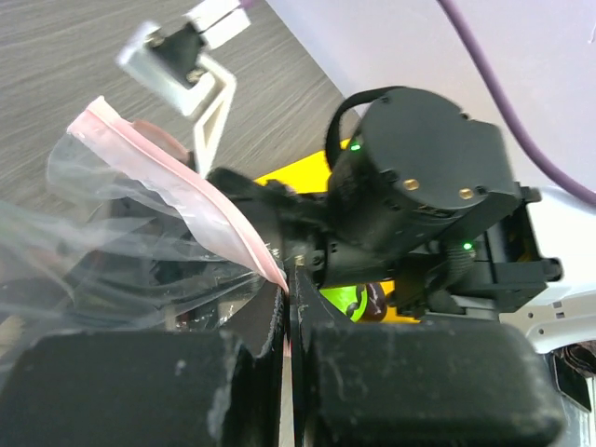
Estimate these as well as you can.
camera-nearest of the surface at (48, 142) and the surface at (517, 56) - the surface at (48, 142)
viewer distance to the surface at (18, 105) - 324 mm
the surface at (297, 293) camera distance - 108 mm
line length the surface at (297, 293) to the surface at (543, 109) - 614 mm
the surface at (303, 231) distance from lens - 181 mm
the surface at (429, 42) depth (from camera) - 568 mm
